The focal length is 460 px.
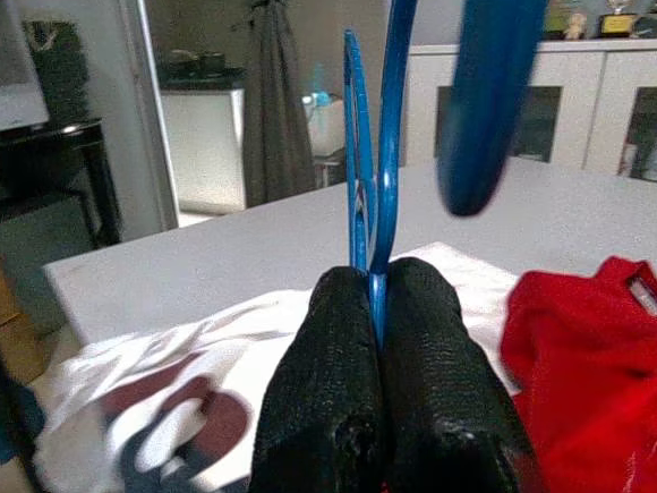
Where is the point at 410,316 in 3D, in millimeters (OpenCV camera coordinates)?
(13, 11, 75)

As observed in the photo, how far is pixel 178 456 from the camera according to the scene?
8.84 inches

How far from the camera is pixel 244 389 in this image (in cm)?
26.5

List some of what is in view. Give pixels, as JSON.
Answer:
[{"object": "blue wire hanger", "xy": [492, 82]}]

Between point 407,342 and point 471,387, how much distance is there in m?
0.013

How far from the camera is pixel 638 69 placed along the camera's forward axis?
2.807 ft

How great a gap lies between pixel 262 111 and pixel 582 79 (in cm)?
88.4

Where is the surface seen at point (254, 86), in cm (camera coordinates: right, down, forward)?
(-22.5, -48.5, 138.3)

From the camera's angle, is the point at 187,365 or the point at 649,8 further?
the point at 649,8

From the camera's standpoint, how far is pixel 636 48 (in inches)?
33.27

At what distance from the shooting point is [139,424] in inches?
9.37

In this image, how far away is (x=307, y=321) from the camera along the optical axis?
0.252 feet

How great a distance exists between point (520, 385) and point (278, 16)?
130.7cm

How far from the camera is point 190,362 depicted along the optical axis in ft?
0.922

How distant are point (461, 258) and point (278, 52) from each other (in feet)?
3.609

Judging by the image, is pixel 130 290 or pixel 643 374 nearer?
pixel 643 374

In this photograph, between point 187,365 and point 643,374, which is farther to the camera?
point 187,365

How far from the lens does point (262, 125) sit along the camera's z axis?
143.3cm
